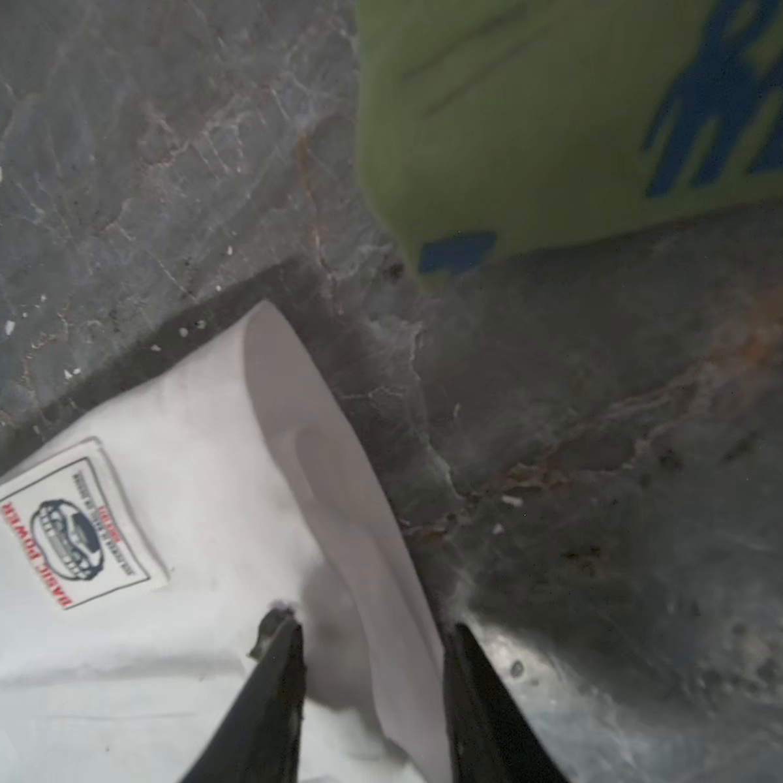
I want to know the distance between the gripper fingertips and the sewn label located at (81, 529). In cm, please. Number only.
8.3

